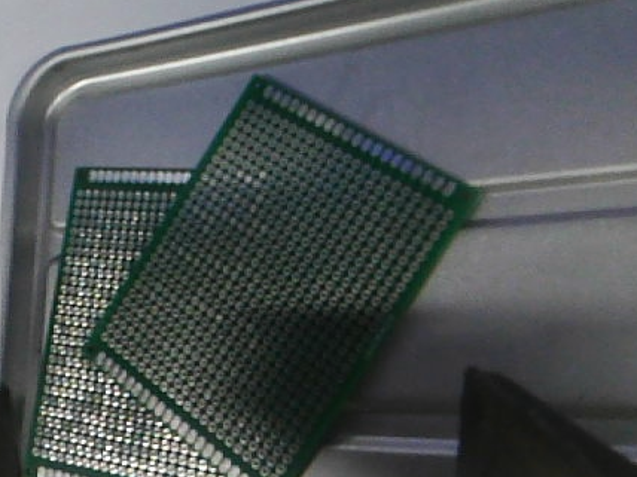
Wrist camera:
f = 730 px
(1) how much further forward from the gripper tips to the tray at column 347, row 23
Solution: 3.2 inches along the approach axis.
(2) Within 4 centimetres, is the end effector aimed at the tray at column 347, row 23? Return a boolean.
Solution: False
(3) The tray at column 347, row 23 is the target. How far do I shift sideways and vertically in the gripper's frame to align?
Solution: Go 1.0 inches right and 2.3 inches up.
